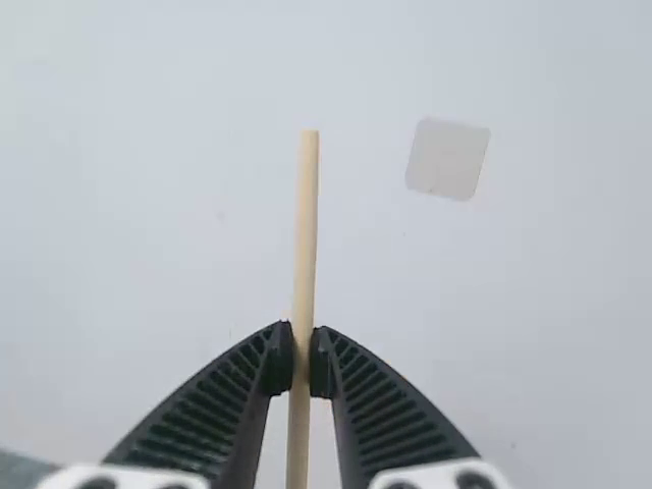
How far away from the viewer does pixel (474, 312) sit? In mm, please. Estimated at 390 mm.
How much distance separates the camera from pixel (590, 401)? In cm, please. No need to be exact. Approximately 39 cm.
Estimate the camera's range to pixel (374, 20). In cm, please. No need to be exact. Roughly 36 cm from the viewpoint.
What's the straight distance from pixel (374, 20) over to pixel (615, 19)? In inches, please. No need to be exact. It's about 7 in.
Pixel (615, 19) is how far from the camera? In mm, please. Its depth is about 335 mm.
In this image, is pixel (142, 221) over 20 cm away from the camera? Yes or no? yes
